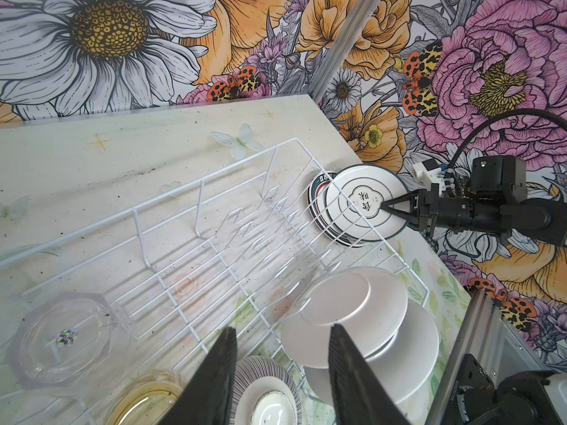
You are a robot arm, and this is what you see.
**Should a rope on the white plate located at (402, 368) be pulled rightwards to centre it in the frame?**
no

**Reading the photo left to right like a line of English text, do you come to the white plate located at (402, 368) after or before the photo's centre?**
after

